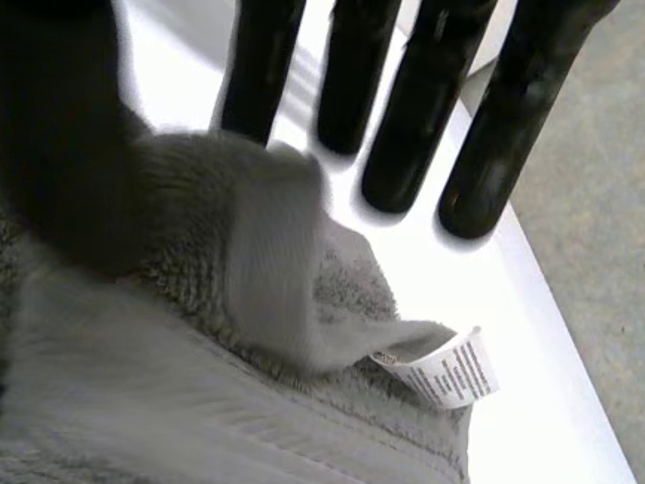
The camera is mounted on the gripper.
In this image, the depth of the spot at x=613, y=371 is roughly 0.621 m.
In this image, the depth of the spot at x=586, y=312 is roughly 0.657 m.
In this image, the depth of the spot at x=592, y=468 is roughly 0.488 m.
In this image, the depth of the spot at x=639, y=276 is roughly 0.636 m.
In this image, the depth of the spot at x=611, y=417 is roughly 0.605 m.
In this image, the depth of the spot at x=498, y=410 is roughly 0.395 m.
